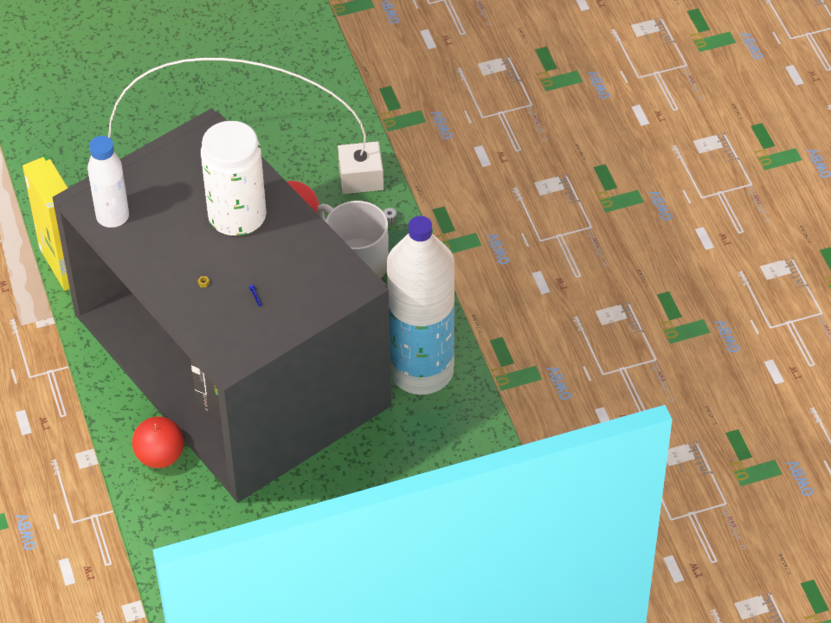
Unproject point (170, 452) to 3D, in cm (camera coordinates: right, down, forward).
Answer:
(-32.3, 18.7, 329.7)

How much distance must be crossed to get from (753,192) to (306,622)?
2.211 m

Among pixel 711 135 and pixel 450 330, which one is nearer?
pixel 450 330

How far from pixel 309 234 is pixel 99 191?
0.275 metres

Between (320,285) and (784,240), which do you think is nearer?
(320,285)

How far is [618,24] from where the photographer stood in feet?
16.423

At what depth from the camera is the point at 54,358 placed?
4514 millimetres

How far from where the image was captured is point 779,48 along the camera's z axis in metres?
4.964

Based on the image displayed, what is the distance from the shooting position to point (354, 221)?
11.597 ft

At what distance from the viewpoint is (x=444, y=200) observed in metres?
4.732

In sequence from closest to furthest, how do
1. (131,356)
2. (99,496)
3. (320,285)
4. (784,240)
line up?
1. (320,285)
2. (131,356)
3. (99,496)
4. (784,240)

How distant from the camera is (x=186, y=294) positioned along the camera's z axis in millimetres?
3189

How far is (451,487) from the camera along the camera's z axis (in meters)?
2.622

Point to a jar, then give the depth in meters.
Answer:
(233, 178), 3.149 meters

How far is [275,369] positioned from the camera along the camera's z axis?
123.68 inches

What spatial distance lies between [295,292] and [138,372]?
0.334 m

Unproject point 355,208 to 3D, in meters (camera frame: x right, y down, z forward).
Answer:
(-0.085, -0.144, 3.514)

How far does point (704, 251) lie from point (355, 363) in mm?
1534
